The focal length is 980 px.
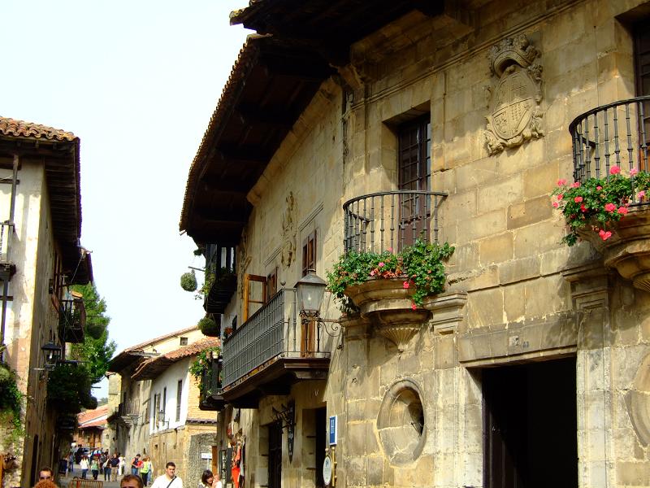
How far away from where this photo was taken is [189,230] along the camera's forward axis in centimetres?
2391

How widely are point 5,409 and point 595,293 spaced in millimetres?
15185

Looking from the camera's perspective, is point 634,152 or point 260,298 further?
point 260,298

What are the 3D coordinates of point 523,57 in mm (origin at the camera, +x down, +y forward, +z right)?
(-2069, 10898, 2205)

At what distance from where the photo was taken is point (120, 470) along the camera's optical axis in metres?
51.8

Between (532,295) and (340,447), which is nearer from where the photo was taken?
(532,295)

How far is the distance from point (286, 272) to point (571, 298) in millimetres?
8661

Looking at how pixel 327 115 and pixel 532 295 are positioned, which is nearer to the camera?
pixel 532 295

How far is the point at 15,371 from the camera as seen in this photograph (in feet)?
70.5

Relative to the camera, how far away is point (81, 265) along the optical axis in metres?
33.2

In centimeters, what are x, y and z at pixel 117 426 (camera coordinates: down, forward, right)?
(1107, 5959, -1260)

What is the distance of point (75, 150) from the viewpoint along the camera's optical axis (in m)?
22.3

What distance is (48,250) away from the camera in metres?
25.7

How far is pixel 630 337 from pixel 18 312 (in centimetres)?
1582

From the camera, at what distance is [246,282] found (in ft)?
64.2

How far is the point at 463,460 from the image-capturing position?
11.0m

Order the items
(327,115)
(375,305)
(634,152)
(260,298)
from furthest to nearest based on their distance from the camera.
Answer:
(260,298), (327,115), (375,305), (634,152)

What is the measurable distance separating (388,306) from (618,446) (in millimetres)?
3425

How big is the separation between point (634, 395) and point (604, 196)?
6.21ft

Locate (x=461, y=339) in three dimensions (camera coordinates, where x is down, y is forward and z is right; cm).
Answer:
(110, 1132, 157)

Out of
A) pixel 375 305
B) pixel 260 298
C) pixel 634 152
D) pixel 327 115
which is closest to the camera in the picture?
pixel 634 152

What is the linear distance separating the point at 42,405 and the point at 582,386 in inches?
803

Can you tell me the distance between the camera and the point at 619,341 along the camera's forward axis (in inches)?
367
